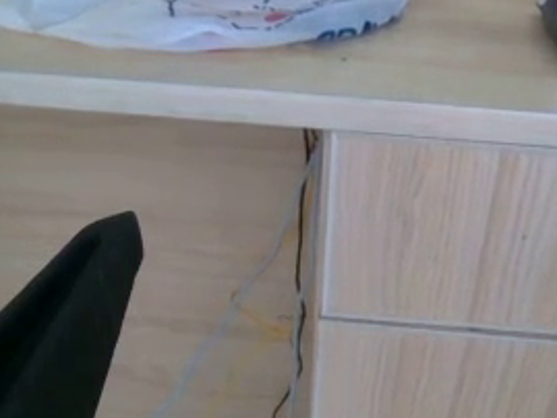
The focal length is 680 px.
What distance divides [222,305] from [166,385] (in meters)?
0.23

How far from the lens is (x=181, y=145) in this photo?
0.92m

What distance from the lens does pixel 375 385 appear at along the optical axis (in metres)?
0.48

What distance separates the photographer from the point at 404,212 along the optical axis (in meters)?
0.39

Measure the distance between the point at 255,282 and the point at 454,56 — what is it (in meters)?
0.67

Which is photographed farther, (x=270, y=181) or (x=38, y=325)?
(x=270, y=181)

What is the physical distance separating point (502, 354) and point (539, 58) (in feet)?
0.64

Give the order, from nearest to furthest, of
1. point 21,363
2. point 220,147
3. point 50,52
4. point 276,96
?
point 21,363, point 276,96, point 50,52, point 220,147

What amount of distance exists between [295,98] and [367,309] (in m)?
0.15

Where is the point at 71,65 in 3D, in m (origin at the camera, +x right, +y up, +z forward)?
(-0.112, 0.077, 0.393)

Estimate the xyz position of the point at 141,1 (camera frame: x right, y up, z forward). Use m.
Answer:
(-0.070, 0.108, 0.374)

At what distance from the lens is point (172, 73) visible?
0.38 metres

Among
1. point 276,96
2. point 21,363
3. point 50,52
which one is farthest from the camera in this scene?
point 50,52

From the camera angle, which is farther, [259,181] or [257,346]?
[257,346]

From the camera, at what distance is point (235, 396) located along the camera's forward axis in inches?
46.15

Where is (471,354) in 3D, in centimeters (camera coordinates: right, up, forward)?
(13.2, -10.1, 44.7)

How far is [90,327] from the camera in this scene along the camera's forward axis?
0.351 feet

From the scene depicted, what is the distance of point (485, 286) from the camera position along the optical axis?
0.41 metres

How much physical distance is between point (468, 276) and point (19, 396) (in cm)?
35.5

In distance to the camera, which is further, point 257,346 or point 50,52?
point 257,346

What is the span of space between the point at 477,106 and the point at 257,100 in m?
0.11

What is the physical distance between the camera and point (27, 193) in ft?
3.29

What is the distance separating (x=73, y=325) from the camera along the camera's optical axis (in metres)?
0.10
